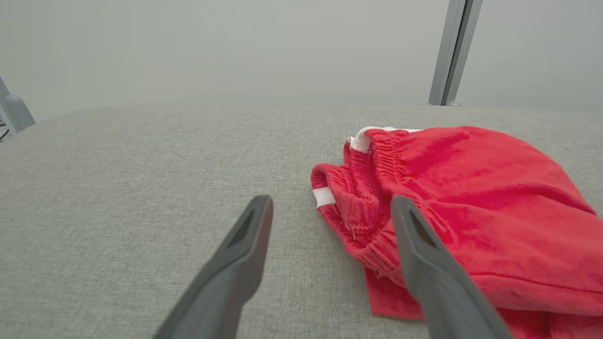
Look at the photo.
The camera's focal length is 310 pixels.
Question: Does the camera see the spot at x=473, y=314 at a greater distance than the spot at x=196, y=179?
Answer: No

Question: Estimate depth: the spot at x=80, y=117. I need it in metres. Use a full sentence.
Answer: The spot at x=80, y=117 is at a depth of 0.419 m.

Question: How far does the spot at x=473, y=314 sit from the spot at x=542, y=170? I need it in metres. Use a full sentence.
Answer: Taking depth into account, the spot at x=542, y=170 and the spot at x=473, y=314 are 0.174 m apart.

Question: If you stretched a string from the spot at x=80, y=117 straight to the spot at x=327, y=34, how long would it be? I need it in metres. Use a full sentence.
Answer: distance from the spot at x=80, y=117 to the spot at x=327, y=34 is roughly 0.431 m

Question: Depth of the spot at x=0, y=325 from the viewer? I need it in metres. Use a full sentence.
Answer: The camera is separated from the spot at x=0, y=325 by 0.175 m.

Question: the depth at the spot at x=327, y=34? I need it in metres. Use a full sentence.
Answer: From where the picture was taken, the spot at x=327, y=34 is about 0.622 m away.

